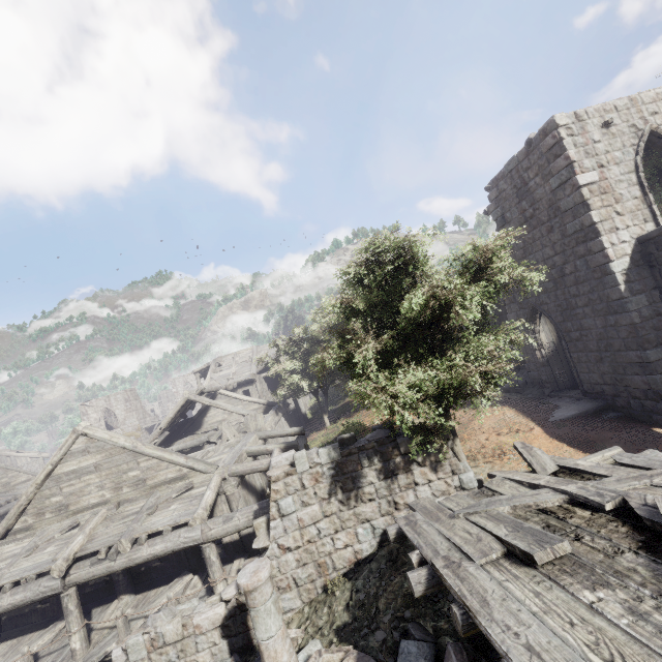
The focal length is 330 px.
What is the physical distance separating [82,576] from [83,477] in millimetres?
3626

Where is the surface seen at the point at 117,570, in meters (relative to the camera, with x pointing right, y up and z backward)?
(-6.35, -7.12, -9.84)

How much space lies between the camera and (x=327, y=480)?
8250mm

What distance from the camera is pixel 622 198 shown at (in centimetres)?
1052

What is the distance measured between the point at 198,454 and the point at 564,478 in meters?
15.7

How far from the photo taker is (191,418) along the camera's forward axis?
25.9 meters

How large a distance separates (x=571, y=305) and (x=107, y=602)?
64.7ft

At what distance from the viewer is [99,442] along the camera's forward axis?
12320 millimetres

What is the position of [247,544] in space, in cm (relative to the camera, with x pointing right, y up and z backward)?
(-296, -760, -1178)

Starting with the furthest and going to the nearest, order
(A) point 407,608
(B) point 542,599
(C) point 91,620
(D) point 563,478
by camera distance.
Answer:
1. (C) point 91,620
2. (A) point 407,608
3. (D) point 563,478
4. (B) point 542,599

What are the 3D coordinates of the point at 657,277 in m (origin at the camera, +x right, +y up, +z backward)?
(10.05, 1.64, -10.20)

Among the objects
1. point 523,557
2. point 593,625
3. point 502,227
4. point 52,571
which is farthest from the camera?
point 502,227

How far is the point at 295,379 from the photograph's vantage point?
73.2ft

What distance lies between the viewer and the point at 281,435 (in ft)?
55.3

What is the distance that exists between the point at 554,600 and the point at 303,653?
5.32 meters

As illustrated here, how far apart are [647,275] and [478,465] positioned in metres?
7.92

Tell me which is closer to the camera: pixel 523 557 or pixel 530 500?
pixel 523 557

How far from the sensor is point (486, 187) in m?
14.6

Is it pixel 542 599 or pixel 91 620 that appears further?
pixel 91 620

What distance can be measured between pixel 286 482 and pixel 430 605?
3.87m

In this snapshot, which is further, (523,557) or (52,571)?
(52,571)

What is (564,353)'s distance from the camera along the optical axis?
14695mm

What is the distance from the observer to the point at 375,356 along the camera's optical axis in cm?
843
